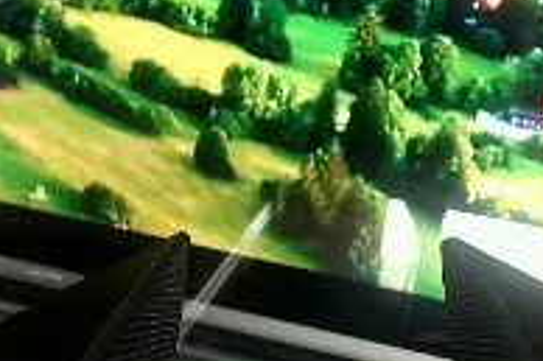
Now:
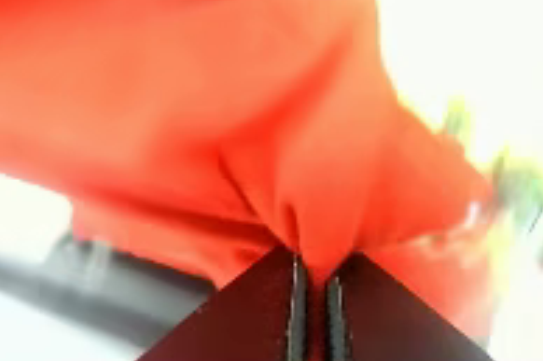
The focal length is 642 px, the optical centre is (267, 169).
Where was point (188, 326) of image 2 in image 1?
on the gripper
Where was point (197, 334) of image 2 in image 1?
on the gripper
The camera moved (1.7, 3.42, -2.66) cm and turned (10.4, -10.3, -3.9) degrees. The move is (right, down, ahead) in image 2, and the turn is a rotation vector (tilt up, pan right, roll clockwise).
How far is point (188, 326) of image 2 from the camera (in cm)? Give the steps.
Same point in image 1: it moves with the camera, so can't triangulate
Depth by eye ≈ 11.7 cm
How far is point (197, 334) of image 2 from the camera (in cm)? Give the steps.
Same point in image 1: it moves with the camera, so can't triangulate
Depth by eye ≈ 11.3 cm
